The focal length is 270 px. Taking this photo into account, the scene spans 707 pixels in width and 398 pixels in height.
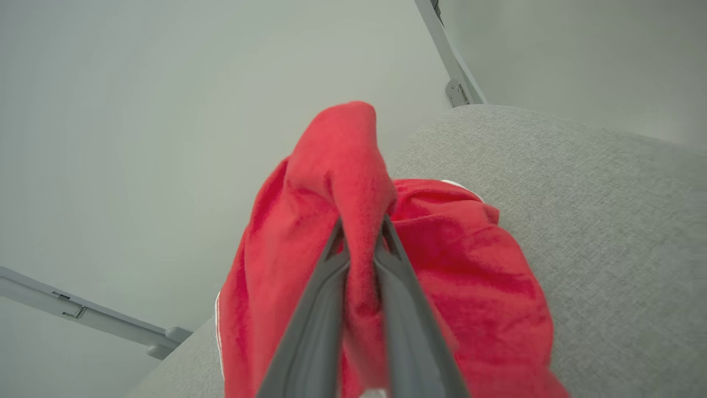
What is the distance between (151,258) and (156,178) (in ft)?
0.646

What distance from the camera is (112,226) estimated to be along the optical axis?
0.519 meters

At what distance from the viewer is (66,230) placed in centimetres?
49.4

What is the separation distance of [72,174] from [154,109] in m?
0.191

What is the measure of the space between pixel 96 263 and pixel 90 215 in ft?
0.390

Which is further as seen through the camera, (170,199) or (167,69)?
(170,199)

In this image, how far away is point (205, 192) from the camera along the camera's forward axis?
21.27 inches

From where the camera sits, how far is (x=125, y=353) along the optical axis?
2.185ft

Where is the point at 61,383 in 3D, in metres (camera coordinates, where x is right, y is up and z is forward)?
(-0.752, -0.475, 0.638)

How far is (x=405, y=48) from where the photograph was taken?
1.689ft

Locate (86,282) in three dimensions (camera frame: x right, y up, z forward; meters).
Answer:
(-0.572, -0.181, 0.555)

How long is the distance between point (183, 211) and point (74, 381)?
59.2 centimetres

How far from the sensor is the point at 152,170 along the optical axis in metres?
0.489

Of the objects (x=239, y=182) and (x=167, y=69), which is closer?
(x=167, y=69)

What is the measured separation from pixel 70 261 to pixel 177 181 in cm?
28.8

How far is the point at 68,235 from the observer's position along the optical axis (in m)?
0.499

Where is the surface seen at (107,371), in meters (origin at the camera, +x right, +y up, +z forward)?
(-0.643, -0.452, 0.671)

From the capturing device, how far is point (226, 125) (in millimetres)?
488

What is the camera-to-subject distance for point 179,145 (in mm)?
481

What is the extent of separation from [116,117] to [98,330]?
0.529m

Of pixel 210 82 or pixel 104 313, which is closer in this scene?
pixel 210 82
